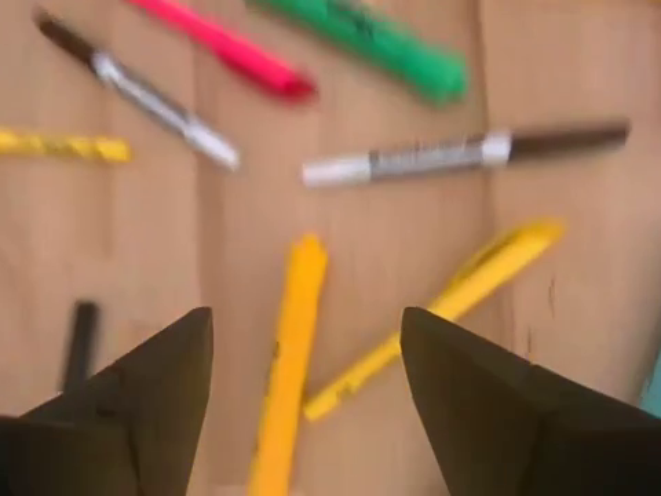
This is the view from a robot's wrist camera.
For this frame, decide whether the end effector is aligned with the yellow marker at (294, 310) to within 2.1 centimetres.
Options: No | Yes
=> No
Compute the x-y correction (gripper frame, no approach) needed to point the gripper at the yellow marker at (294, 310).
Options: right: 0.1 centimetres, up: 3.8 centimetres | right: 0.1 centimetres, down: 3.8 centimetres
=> right: 0.1 centimetres, down: 3.8 centimetres
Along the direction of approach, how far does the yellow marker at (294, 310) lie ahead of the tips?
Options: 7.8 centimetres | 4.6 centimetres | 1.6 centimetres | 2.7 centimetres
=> 7.8 centimetres
